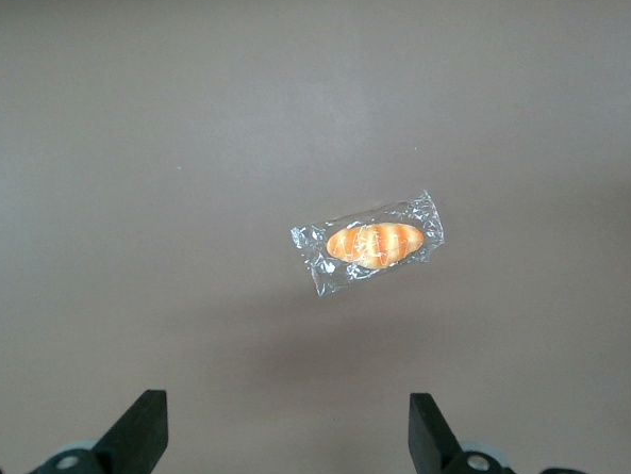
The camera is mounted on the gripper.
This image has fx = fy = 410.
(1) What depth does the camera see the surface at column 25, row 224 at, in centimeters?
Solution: Somewhere near 59 cm.
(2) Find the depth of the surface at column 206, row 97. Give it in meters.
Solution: Somewhere near 0.57 m.
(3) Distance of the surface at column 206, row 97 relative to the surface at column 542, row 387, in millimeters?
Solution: It's about 640 mm.
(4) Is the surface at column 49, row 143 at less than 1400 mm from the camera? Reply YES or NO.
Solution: YES.
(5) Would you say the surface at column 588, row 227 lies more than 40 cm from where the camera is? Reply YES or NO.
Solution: YES.
